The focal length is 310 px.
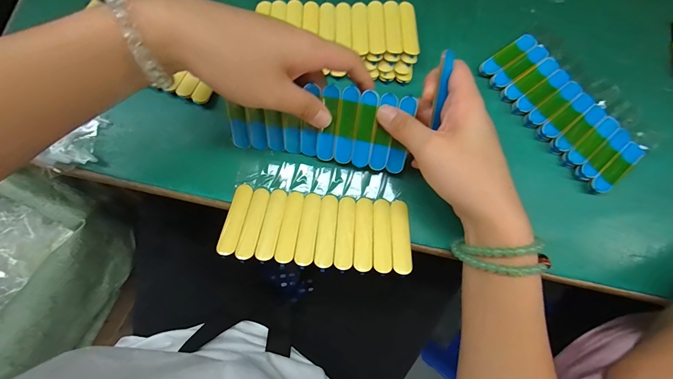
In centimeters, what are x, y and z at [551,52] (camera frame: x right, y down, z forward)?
(20.8, -13.2, 29.6)

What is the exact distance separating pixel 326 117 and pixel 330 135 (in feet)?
0.06

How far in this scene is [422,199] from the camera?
26.9cm

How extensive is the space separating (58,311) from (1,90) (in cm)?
34.8

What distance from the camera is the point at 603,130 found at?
27.4cm

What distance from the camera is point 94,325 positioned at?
44.3 centimetres

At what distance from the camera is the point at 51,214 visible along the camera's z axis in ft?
1.26

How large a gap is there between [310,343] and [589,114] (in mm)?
399

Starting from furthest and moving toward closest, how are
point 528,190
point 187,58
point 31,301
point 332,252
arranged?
point 31,301 > point 528,190 > point 332,252 > point 187,58

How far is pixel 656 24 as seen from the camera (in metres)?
0.30

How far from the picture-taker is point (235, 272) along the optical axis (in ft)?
1.42

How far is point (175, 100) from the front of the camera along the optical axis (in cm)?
28.4

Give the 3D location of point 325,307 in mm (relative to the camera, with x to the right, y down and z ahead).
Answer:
(-15, 163, 425)

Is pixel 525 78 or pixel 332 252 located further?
pixel 525 78

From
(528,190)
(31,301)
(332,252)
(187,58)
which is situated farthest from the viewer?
(31,301)

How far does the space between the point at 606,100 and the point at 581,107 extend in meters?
0.03

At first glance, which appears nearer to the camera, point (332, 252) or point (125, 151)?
point (332, 252)

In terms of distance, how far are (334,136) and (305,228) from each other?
0.08m

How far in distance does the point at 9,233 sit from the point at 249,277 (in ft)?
1.38

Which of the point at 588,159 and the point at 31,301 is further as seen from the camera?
the point at 31,301

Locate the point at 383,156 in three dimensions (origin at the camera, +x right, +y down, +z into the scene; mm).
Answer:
(40, -28, 259)

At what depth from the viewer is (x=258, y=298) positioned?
42.6 cm

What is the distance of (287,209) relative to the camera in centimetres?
26.1
